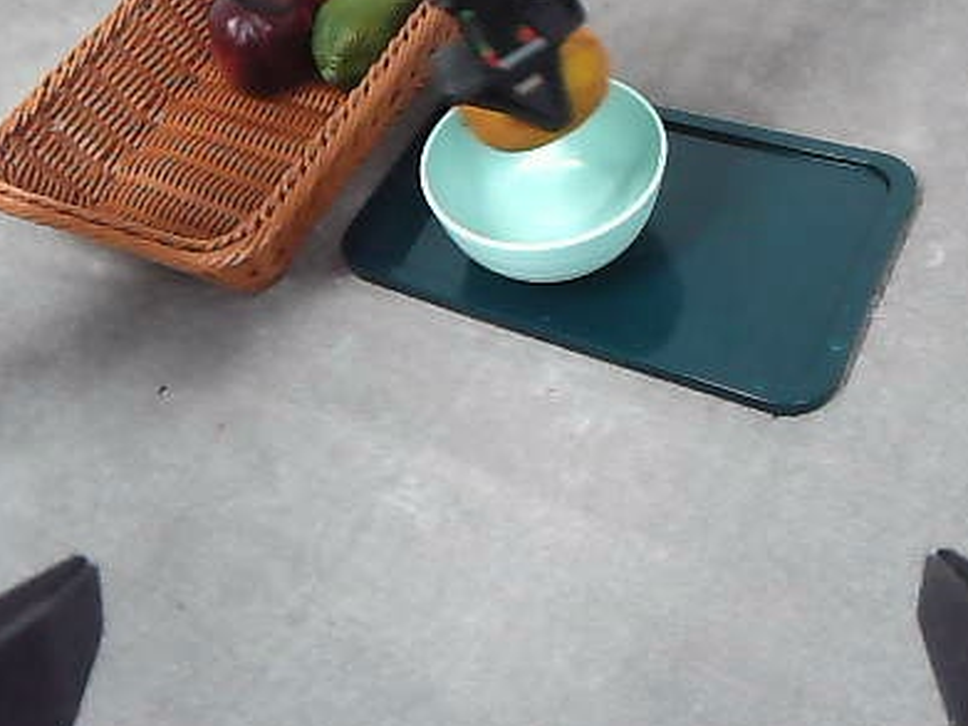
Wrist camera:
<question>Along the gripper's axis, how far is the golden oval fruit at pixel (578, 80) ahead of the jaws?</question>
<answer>39.0 centimeters.</answer>
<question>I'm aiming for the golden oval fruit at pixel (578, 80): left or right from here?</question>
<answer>Right.</answer>
